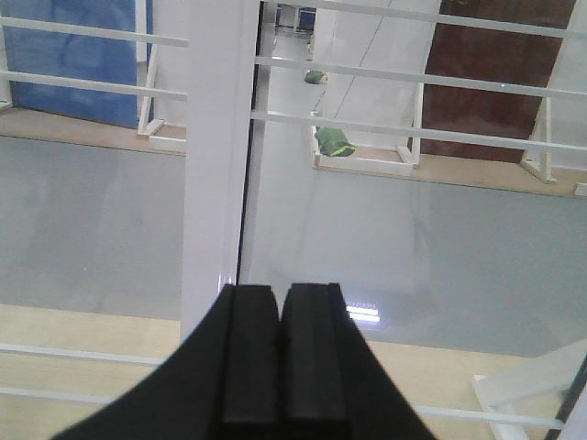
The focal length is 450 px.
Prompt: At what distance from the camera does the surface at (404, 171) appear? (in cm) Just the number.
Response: 55.5

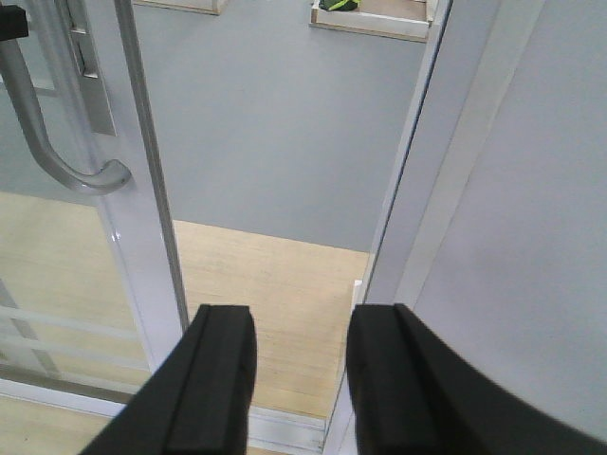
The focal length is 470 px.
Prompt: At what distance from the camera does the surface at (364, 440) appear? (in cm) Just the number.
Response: 8.4

